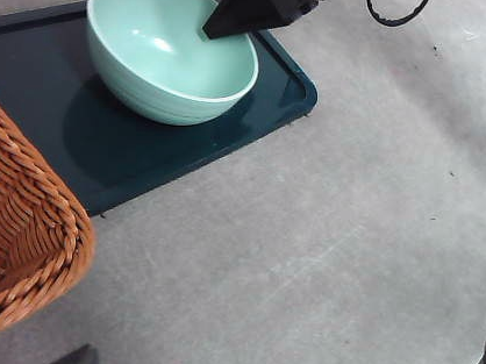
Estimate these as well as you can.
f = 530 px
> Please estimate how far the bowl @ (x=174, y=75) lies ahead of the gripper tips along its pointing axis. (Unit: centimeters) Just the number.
33.4
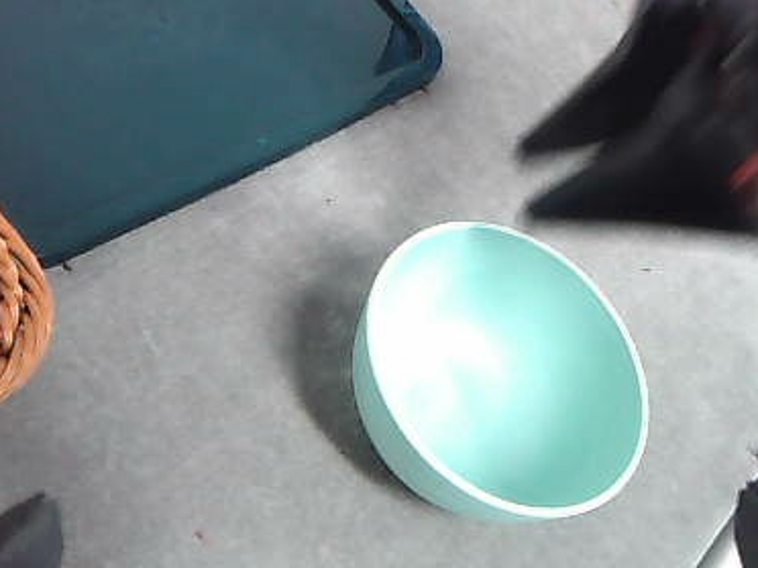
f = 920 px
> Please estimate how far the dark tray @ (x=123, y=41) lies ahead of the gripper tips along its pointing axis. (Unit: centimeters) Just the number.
31.1
